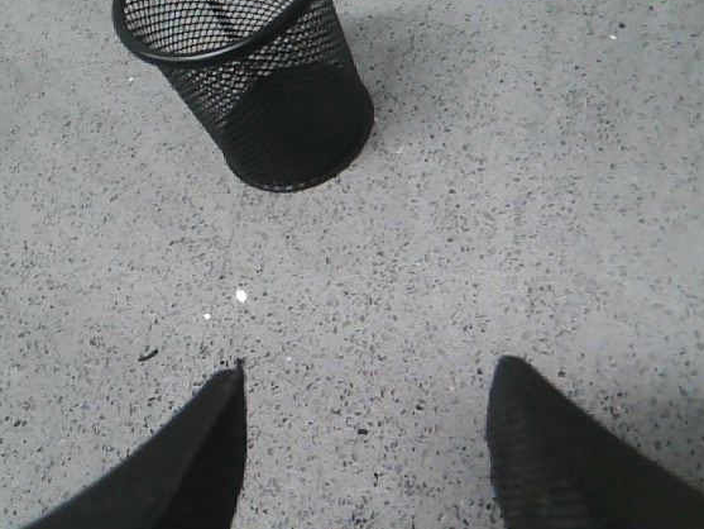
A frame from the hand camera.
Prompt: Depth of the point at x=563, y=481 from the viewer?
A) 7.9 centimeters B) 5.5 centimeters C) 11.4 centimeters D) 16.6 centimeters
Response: A)

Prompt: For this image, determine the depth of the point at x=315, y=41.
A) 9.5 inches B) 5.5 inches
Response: A)

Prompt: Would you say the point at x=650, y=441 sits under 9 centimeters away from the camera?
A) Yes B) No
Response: B)

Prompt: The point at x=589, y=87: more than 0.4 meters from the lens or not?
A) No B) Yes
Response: A)

